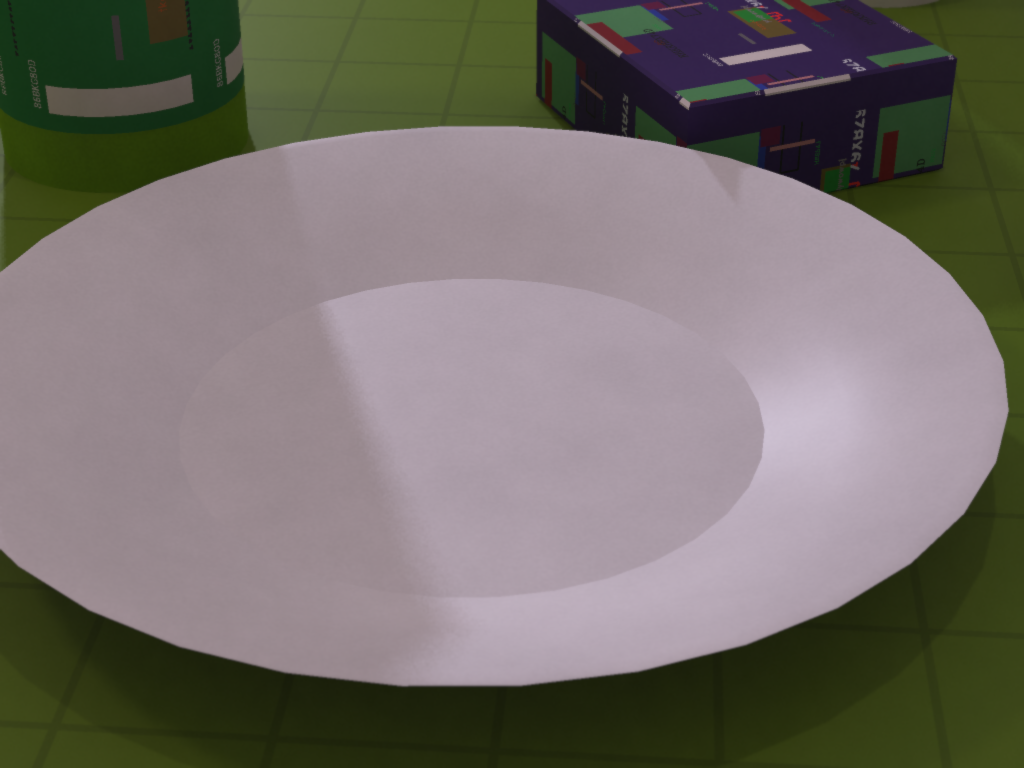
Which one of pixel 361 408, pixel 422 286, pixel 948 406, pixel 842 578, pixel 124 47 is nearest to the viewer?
pixel 842 578

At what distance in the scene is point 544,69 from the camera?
1.563 feet

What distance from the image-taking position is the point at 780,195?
0.392m

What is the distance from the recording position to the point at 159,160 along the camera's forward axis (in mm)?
437

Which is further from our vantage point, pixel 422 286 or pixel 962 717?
pixel 422 286

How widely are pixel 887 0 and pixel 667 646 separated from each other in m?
0.325

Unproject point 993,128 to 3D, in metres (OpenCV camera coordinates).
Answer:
(0.121, -0.064, 0.469)

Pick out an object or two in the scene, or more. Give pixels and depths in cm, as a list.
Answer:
- plate (482,406): 35.0 cm

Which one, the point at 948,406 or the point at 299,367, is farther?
the point at 299,367

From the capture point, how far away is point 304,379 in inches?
14.12

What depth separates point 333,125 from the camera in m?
0.471

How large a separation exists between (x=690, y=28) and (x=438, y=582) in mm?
193

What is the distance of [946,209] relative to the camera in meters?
0.430

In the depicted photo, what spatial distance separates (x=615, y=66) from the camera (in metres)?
0.438

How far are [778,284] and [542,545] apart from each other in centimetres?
9.2

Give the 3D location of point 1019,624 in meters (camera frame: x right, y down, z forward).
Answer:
(0.082, 0.039, 0.302)

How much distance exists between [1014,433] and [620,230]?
3.76 inches

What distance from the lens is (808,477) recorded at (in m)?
0.323
